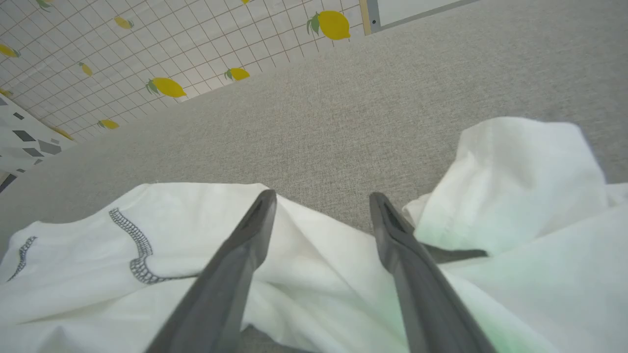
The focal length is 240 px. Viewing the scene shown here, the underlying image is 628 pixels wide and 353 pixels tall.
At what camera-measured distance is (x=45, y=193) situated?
0.272 metres

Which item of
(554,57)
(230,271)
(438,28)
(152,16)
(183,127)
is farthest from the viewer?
(152,16)

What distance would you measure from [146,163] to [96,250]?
0.304 ft

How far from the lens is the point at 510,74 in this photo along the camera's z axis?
0.507 ft

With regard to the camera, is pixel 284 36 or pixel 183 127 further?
pixel 284 36

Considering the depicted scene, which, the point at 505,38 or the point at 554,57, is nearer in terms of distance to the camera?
the point at 554,57

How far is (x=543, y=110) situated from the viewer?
13.0 cm

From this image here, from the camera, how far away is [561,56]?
0.152 meters

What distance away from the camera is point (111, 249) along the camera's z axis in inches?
6.34

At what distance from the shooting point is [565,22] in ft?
0.565

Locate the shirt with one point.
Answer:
(74, 274)

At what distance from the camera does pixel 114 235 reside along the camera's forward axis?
0.547 ft

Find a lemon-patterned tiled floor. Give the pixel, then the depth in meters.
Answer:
[167,87], 0.821 meters

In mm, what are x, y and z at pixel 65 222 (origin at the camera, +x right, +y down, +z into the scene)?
(-226, 43, 211)

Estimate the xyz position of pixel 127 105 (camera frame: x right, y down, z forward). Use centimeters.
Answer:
(-68.5, -25.8, 86.8)

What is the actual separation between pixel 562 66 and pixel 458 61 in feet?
0.203

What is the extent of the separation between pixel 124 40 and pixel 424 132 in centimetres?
91.3

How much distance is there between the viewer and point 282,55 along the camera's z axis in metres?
0.748

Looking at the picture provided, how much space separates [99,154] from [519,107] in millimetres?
410
